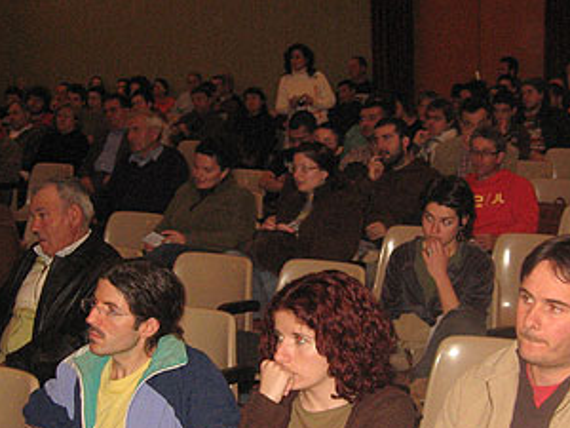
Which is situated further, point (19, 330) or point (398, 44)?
point (398, 44)

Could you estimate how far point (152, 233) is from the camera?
229 inches

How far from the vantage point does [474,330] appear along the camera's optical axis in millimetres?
3779

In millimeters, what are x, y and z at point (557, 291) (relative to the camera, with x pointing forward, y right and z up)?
(2221, 598, -170)

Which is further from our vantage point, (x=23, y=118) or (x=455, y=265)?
(x=23, y=118)

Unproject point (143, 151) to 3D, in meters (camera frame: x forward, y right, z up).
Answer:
(6.97, -0.93, 0.41)

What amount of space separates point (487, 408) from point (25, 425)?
1.45 metres

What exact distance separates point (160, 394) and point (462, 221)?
5.72 feet

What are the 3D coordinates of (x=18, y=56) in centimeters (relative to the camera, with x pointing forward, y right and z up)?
(1547, -385, 227)

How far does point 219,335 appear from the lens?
12.3ft

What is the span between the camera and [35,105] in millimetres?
11547

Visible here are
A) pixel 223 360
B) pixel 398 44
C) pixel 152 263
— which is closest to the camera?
pixel 152 263

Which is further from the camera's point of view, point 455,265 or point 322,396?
point 455,265

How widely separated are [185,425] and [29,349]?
1214 mm

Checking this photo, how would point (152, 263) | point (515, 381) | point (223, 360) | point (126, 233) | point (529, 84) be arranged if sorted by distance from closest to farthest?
point (515, 381) < point (152, 263) < point (223, 360) < point (126, 233) < point (529, 84)

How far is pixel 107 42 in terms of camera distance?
48.7 ft

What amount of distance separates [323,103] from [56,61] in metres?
5.67

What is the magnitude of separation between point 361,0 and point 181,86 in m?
2.95

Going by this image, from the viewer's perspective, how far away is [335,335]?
7.98 feet

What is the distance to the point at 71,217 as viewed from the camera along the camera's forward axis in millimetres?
4003

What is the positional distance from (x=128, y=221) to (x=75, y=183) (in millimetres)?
1961

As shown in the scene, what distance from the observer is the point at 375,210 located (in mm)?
5904

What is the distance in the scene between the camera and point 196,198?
582 centimetres
